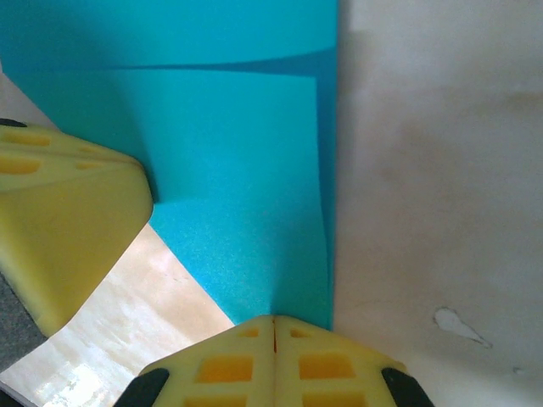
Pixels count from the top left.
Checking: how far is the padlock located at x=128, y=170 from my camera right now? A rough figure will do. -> padlock not found
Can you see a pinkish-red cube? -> no
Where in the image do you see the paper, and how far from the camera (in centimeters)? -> x=237, y=170, 7cm
